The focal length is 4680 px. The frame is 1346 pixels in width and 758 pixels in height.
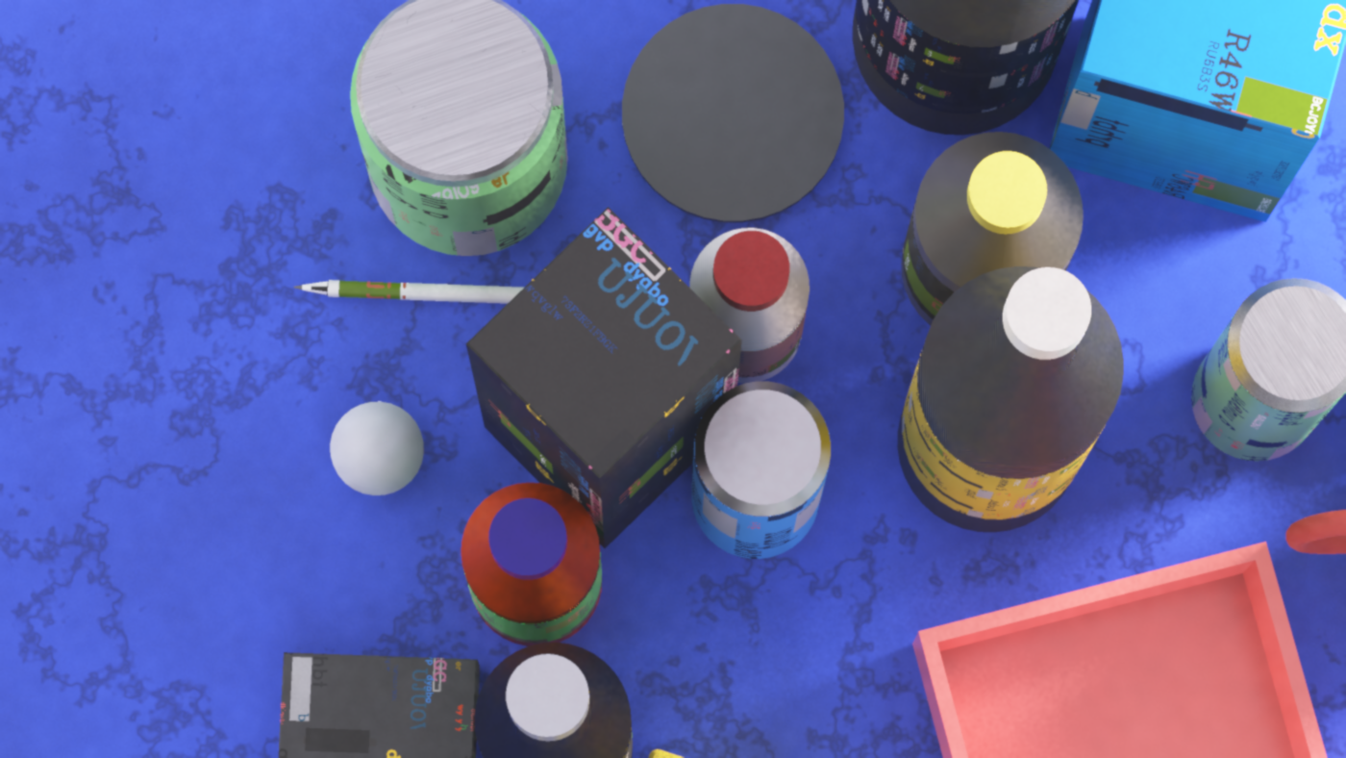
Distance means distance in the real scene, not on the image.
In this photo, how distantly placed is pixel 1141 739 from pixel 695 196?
292mm

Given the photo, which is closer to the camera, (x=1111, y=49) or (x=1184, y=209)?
(x=1111, y=49)

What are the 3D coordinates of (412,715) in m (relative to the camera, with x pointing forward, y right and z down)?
(1.900, -0.106, 0.136)

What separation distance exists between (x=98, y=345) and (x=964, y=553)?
371 millimetres

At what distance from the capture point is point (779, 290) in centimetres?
182.7

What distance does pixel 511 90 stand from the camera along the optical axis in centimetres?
182.7

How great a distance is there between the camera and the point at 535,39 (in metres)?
1.830

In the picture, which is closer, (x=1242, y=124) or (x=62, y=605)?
(x=1242, y=124)

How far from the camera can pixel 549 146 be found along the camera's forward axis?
1.847 metres

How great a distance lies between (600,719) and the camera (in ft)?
5.764

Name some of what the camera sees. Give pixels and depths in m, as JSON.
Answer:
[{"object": "box", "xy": [603, 373], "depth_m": 1.749}, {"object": "can", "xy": [1273, 370], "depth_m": 1.816}]

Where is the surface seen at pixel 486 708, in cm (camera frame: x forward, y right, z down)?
(177.5, -7.1, 12.5)

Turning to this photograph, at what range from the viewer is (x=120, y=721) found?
1926 millimetres

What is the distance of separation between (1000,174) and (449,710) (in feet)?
1.043

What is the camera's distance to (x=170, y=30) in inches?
77.76

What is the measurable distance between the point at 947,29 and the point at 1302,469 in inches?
10.81

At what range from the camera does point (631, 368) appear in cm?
174.9
